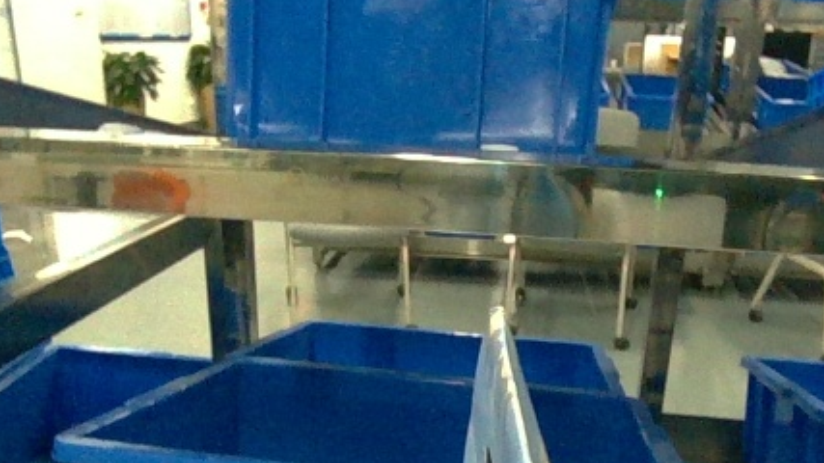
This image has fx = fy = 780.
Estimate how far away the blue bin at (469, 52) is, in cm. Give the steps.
Actual size ≈ 32.7 cm
Edges: (228, 46), (602, 56)
Size in the image = √((602 − 228)² + (56 − 46)²) = 374 px
Distance from the camera = focal length × actual size / size in the image = 780 × 32.7 / 374 = 68.2 cm
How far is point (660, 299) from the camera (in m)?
1.122
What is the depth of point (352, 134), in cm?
68.8
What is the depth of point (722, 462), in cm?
117.0
